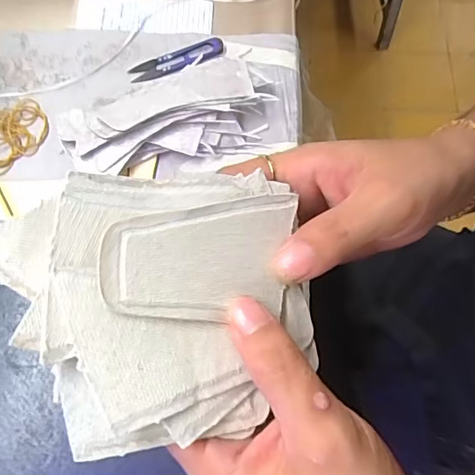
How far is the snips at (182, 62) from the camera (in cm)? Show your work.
Edges: (132, 78), (223, 44)
Physical size ≈ 10.2 cm
Apparent size = √((223 − 132)² + (78 − 44)²) = 97 px
Focal length ≈ 480 px
Depth = focal length × physical size / apparent size = 480 × 10.2 / 97 = 50.5 cm
